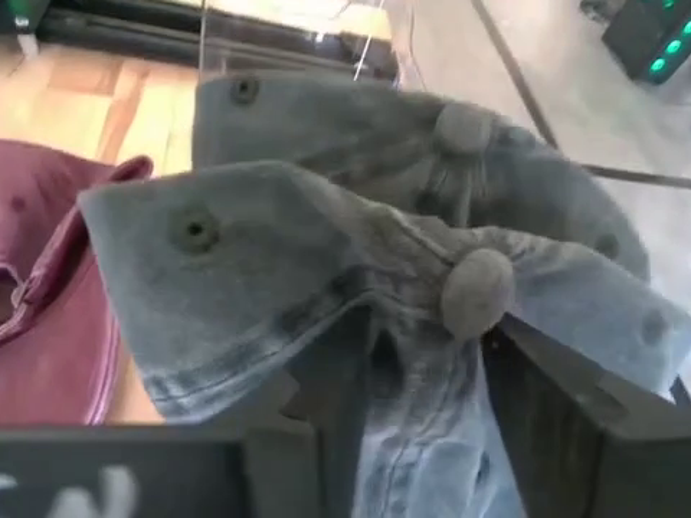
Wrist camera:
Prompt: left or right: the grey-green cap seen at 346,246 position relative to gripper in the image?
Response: left

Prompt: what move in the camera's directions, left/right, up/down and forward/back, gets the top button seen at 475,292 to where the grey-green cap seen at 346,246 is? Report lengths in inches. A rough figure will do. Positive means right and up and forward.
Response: [-1, 0, 0]

